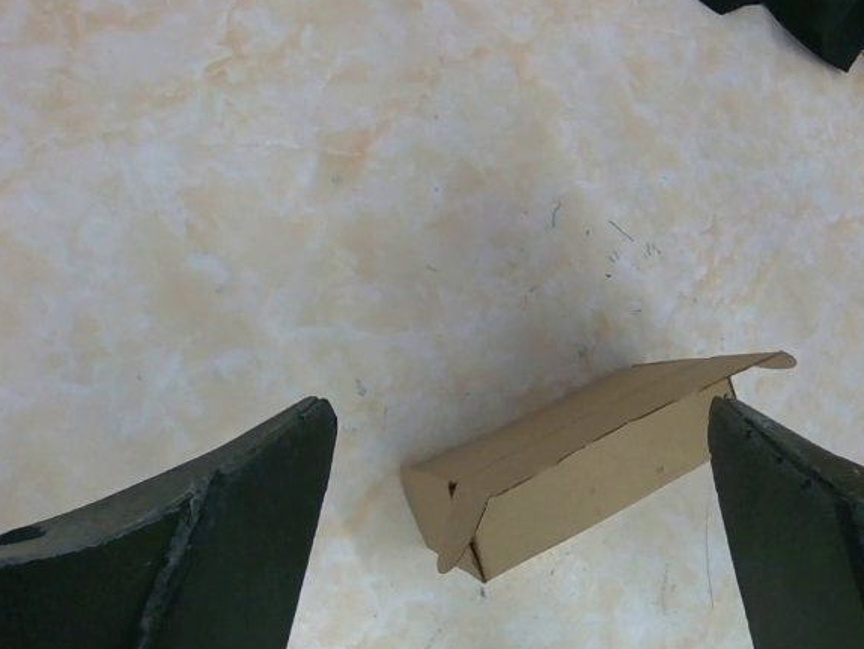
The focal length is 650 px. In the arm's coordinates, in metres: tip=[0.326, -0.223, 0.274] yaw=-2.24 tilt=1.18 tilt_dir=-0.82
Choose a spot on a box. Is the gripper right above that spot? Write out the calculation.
Box: pixel (515, 517)
Going straight down, the gripper lands at: (370, 478)
Error right in the picture ≈ 0.059 m
Error up in the picture ≈ -0.022 m
Picture right, in the arm's axes = (cos(yaw), sin(yaw)) = (cos(-2.24), sin(-2.24)) = (-0.620, -0.784)
Picture up, in the arm's axes = (-sin(yaw), cos(yaw)) = (0.784, -0.620)
Move = error right × picture right + error up × picture up = 0.059 × (-0.620, -0.784) + (-0.022) × (0.784, -0.620) = (-0.054, -0.033) m
Goal = tip + move = (0.326, -0.223) + (-0.054, -0.033) = (0.272, -0.256) m
Length of the move = √((-0.054)² + (-0.033)²) = 0.063 m
Lined up (within 0.02 m)? 0.063 ≥ 0.02, so no
